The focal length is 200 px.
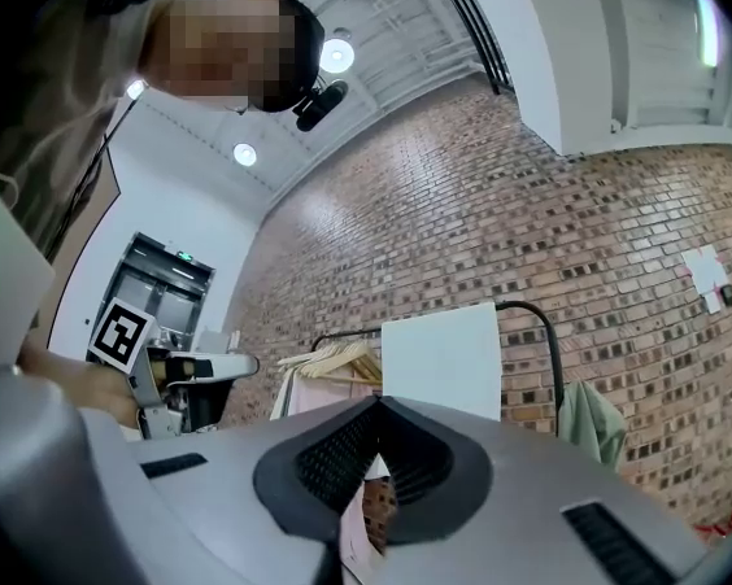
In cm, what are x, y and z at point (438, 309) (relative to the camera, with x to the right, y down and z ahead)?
(37.5, 8.7, 97.6)

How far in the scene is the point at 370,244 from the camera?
5.059ft

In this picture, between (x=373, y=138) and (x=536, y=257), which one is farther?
(x=373, y=138)

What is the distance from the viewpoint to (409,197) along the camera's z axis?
1.485 metres

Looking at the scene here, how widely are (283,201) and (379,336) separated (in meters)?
4.638

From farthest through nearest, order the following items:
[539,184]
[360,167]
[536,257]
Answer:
[360,167] → [539,184] → [536,257]

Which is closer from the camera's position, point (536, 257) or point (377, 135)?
point (536, 257)

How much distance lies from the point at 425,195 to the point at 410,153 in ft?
2.678

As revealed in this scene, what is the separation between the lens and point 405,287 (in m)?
1.165

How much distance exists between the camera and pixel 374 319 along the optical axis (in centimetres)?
121.9

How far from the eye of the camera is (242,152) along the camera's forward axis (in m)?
3.501

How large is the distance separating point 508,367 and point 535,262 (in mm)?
508

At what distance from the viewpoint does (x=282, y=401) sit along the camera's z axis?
65.3 centimetres

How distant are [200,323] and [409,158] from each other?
15.244ft

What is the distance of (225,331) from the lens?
3472 mm

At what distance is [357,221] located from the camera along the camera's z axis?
1.824 metres

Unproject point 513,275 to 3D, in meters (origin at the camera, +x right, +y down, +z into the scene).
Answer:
(0.694, -0.085, 0.787)

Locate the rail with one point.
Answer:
(556, 361)
